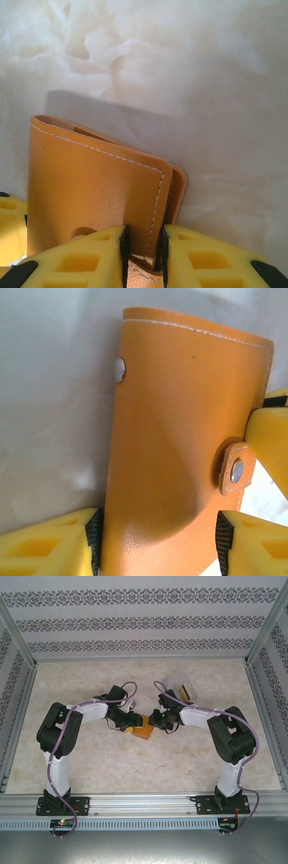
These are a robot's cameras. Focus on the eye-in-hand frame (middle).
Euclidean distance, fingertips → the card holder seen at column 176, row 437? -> about 0.03 meters
